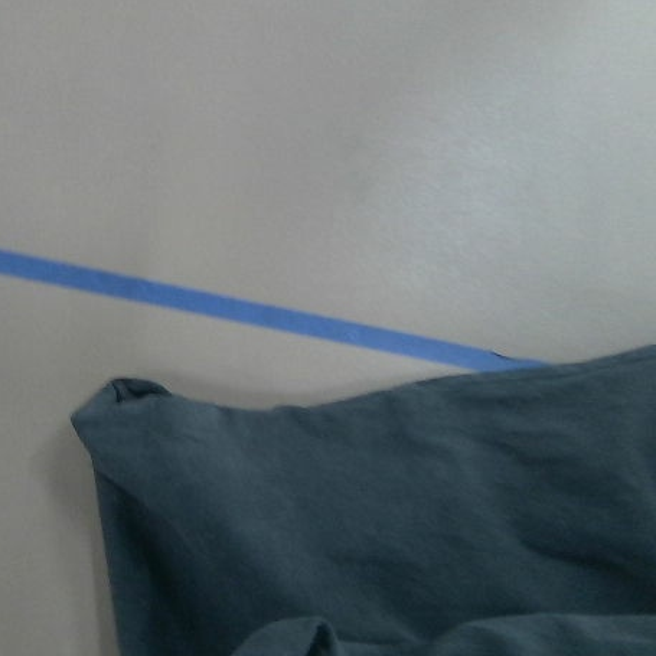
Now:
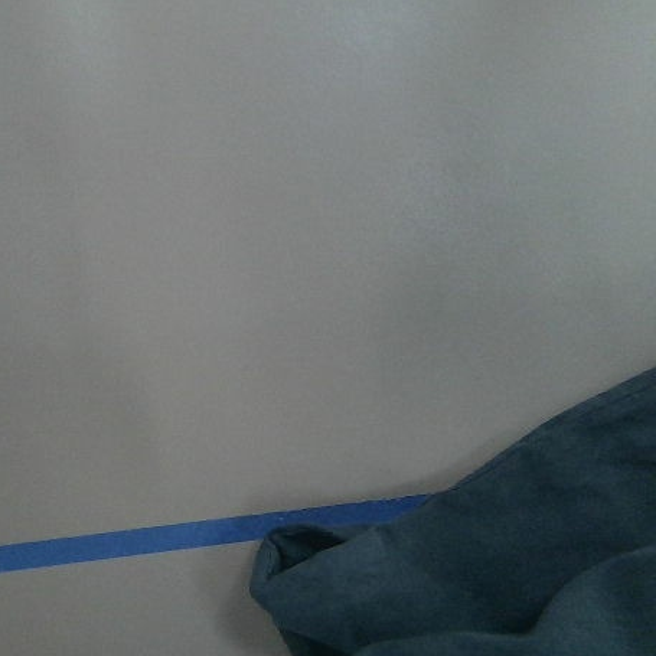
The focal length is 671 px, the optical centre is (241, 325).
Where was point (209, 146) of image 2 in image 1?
out of view
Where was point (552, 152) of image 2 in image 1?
[537, 57]
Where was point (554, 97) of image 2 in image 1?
[553, 9]
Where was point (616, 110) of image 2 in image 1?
[613, 38]
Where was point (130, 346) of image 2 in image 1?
[58, 114]
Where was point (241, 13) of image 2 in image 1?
out of view
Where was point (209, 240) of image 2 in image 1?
[168, 40]
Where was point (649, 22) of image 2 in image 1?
out of view
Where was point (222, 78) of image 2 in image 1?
out of view
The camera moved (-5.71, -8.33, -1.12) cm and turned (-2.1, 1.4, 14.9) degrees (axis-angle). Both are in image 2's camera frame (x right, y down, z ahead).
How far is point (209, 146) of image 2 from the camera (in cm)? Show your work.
Same point in image 1: out of view, so can't triangulate
Depth ≈ 30.6 cm
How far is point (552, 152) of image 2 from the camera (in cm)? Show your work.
Same point in image 1: (537, 57)
Lens distortion: small
With the camera's turn undone = (537, 57) rotated by (2.1, -1.4, -14.9) degrees = (440, -35)
Disparity in y = -35 - 152 = -187 px
Pixels from centre = -35 - 325 = -360 px
Depth = (focal length * move down - pixels from centre * move ahead) / disparity = (671 * (-8.33) - (-360) * (-1.12)) / (-187) = (-5589.43 - 403.2) / (-187) = -5992.63 / (-187) = 32.0 cm
